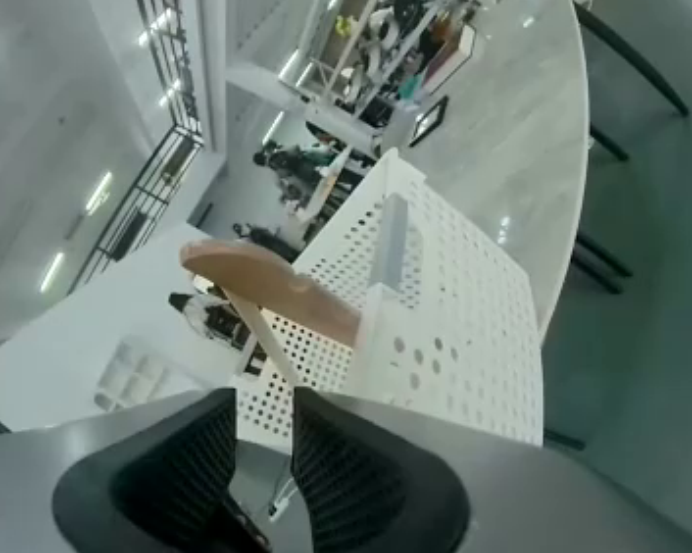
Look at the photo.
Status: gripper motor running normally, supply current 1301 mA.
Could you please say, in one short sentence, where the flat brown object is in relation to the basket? The flat brown object is in the basket.
Figure out whether point (202, 175) or point (395, 240) is nearer the camera. point (395, 240)
Are the camera and the basket at (455, 295) more than 0.1 meters apart? yep
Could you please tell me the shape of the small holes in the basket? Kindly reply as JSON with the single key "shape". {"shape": "round"}
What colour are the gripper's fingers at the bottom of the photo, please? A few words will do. Black
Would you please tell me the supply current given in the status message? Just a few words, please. 1301 mA
Give me the direct distance from point (202, 175) to the basket at (455, 295). Use m. 5.49
